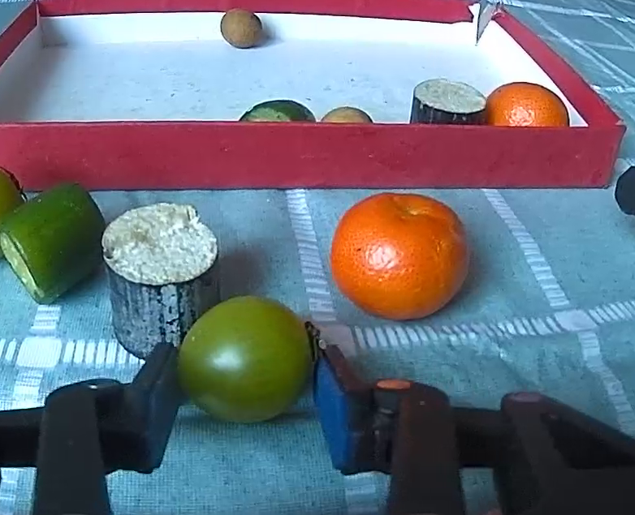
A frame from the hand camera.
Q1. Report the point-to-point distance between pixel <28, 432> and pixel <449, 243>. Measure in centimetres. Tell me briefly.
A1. Around 13.4 cm, point to point.

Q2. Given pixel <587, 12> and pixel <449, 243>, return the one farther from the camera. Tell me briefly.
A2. Pixel <587, 12> is the more distant one.

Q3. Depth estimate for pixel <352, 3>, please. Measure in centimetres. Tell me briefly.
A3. Somewhere near 38.3 cm.

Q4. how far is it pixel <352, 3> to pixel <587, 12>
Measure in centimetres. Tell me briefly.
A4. Looks like 33.4 cm.

